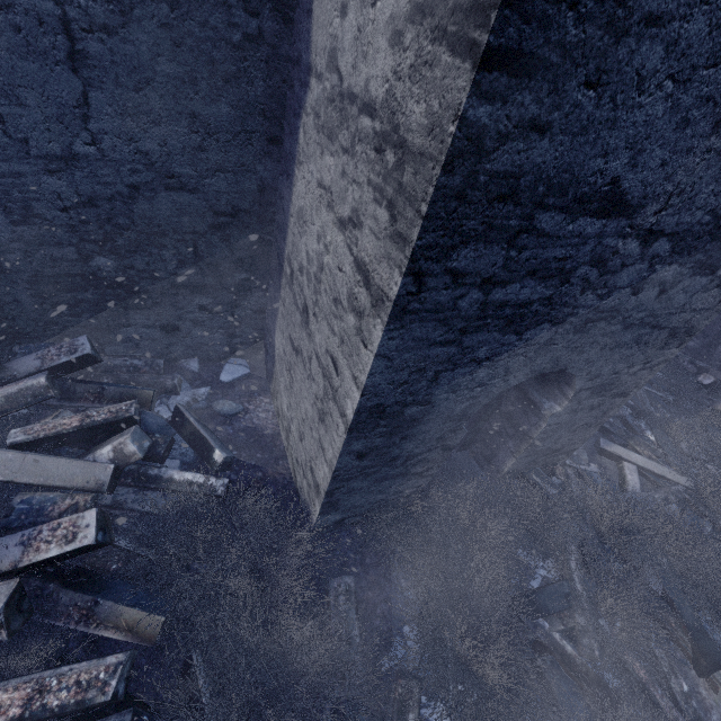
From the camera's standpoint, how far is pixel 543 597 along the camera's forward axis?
3266mm

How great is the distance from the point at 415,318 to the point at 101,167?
3.00m

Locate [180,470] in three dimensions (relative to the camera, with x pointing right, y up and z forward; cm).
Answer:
(-174, -106, 349)

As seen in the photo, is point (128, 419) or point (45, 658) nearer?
point (45, 658)

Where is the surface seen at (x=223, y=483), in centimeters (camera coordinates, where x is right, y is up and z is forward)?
(-121, -109, 318)

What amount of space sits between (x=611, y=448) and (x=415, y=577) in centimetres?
375

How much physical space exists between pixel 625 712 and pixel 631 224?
11.1 ft

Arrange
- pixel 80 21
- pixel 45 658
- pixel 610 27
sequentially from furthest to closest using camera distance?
pixel 80 21 > pixel 45 658 > pixel 610 27

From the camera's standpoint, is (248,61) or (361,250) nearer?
(361,250)

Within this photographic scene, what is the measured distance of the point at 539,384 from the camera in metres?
3.62

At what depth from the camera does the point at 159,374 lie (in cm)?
412

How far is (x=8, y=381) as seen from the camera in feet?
10.6

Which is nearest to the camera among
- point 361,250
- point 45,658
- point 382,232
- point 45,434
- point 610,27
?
point 610,27

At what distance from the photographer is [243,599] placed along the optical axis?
257cm

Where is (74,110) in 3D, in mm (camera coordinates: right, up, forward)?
(-2137, 1867, 2697)

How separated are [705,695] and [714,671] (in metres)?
0.21

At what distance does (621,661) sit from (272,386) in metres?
4.21

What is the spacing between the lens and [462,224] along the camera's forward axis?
5.10 feet

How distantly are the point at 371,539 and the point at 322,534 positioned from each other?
1.57ft

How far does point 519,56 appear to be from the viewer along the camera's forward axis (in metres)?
1.18

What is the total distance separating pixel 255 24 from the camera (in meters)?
2.72

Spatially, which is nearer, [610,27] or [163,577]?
[610,27]

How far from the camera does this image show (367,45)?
5.84 feet
